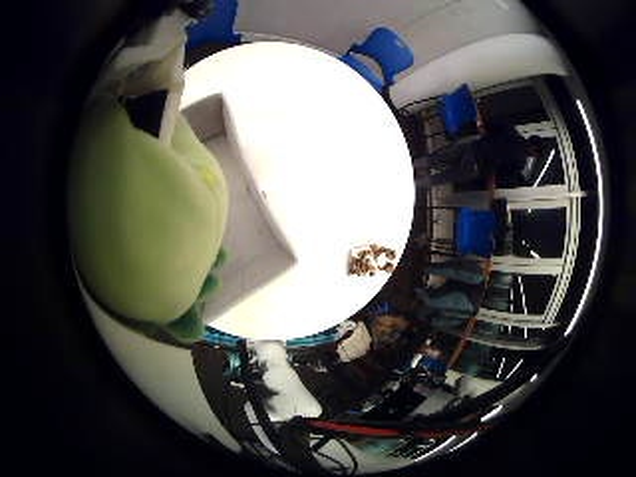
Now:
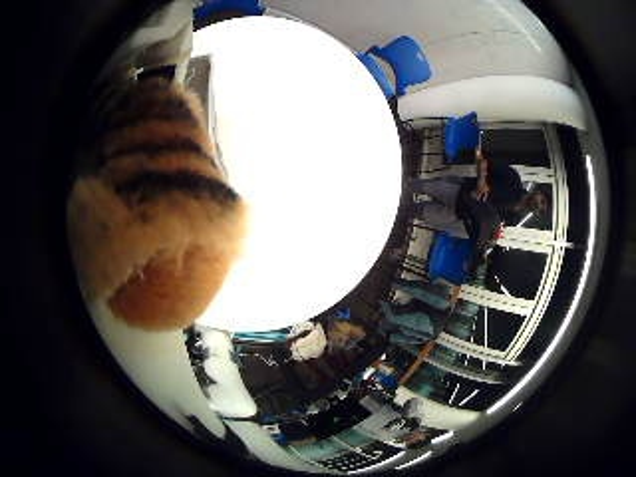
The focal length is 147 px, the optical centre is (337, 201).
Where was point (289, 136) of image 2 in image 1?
[305, 151]
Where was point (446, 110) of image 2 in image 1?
[436, 88]
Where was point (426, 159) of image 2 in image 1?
[430, 141]
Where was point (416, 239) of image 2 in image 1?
[438, 221]
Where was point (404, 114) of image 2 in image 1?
[398, 102]
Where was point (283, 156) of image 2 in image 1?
[304, 170]
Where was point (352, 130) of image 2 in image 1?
[357, 132]
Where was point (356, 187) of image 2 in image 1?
[373, 183]
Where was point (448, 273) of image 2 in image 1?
[475, 247]
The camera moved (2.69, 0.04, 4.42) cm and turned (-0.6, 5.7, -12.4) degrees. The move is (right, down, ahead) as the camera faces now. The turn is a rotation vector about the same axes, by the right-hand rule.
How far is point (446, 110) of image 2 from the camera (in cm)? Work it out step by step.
Match in image 1: (436, 88)
Lens distortion: too large to triangulate
Depth by eye ~ 132.7 cm
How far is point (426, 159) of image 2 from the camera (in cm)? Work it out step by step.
Match in image 1: (430, 141)
Lens distortion: too large to triangulate
Depth by eye ~ 258.2 cm
